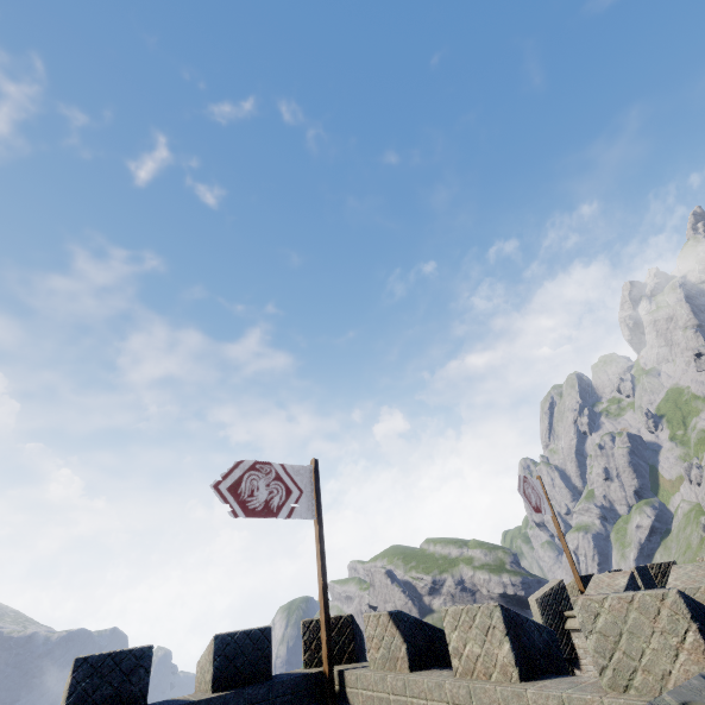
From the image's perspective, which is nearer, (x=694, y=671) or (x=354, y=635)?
(x=694, y=671)

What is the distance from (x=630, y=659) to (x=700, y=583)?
9.52 metres

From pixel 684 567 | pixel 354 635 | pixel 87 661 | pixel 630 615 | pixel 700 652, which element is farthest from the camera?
pixel 684 567

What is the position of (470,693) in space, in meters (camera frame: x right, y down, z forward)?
(1.79, 5.37, 5.91)

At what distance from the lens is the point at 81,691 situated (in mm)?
6684

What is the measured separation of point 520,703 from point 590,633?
4.72 ft

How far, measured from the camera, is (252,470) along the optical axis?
9.72m

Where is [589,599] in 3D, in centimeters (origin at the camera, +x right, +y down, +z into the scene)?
(312, 338, 515)

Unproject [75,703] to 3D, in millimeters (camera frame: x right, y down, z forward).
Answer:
(-4956, 6359, 6573)

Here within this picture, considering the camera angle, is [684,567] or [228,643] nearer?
[228,643]

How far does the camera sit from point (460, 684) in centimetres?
607

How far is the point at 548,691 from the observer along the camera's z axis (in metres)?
5.08

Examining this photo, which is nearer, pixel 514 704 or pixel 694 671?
pixel 694 671

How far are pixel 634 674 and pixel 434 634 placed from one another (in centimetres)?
426

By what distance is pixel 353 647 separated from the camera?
9.18 m

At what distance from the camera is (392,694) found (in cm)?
712

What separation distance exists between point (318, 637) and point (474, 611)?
5025mm

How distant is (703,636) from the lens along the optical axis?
4.25 m

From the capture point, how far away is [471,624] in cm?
644

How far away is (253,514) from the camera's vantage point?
30.1 feet

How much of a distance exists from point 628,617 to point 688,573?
33.4ft

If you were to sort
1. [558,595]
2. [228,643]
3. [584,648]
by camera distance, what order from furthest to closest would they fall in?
[558,595] > [584,648] > [228,643]

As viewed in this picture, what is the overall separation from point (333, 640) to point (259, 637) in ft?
6.16
